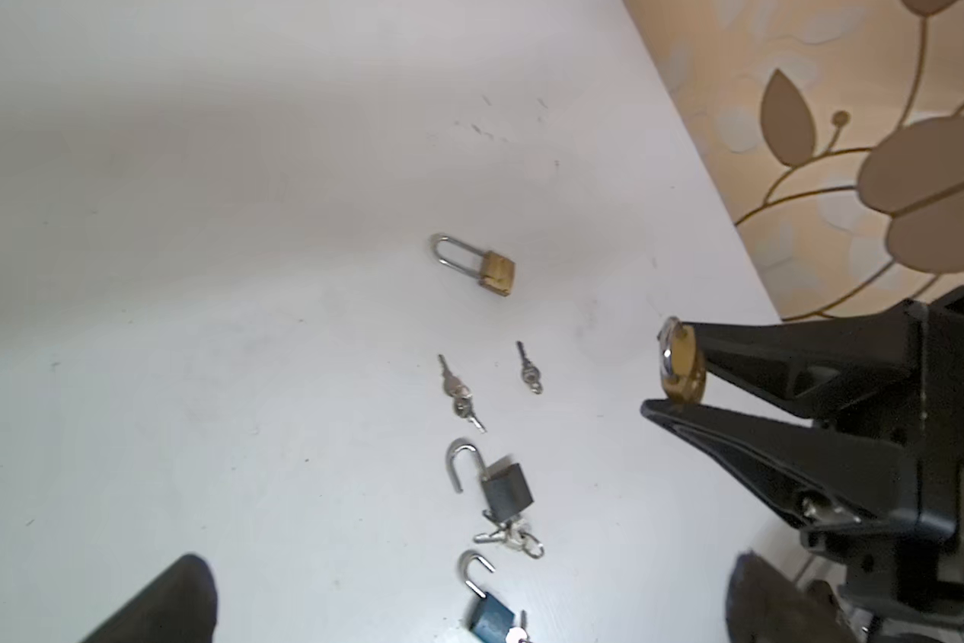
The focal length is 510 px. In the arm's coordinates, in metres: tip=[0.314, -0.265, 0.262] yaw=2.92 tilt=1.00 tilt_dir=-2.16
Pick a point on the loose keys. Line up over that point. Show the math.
Loose keys: pixel (461, 391)
Where the gripper would land: (258, 564)
Gap right in the picture ≈ 0.126 m
Gap up in the picture ≈ 0.107 m
Picture right, in the arm's axes = (cos(yaw), sin(yaw)) = (cos(2.92), sin(2.92)) = (-0.976, 0.220)
Picture up, in the arm's axes = (-sin(yaw), cos(yaw)) = (-0.220, -0.976)
Move = gap right * picture right + gap up * picture up = 0.126 * (-0.976, 0.220) + 0.107 * (-0.220, -0.976) = (-0.147, -0.077) m
Goal = tip + move = (0.314, -0.265) + (-0.147, -0.077) = (0.167, -0.342) m
Length of the move = sqrt((-0.147)^2 + (-0.077)^2) = 0.166 m
Lined up to begin with (within 0.02 m)? 0.166 >= 0.02, so no
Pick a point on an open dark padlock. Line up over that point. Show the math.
Open dark padlock: pixel (507, 490)
Where the gripper would land: (258, 564)
Gap right in the picture ≈ 0.159 m
Gap up in the picture ≈ 0.042 m
Picture right, in the arm's axes = (cos(yaw), sin(yaw)) = (cos(2.92), sin(2.92)) = (-0.976, 0.220)
Picture up, in the arm's axes = (-sin(yaw), cos(yaw)) = (-0.220, -0.976)
Move = gap right * picture right + gap up * picture up = 0.159 * (-0.976, 0.220) + 0.042 * (-0.220, -0.976) = (-0.164, -0.006) m
Goal = tip + move = (0.314, -0.265) + (-0.164, -0.006) = (0.150, -0.271) m
Length of the move = sqrt((-0.164)^2 + (-0.006)^2) = 0.164 m
Lined up to begin with (within 0.02 m)? 0.164 >= 0.02, so no
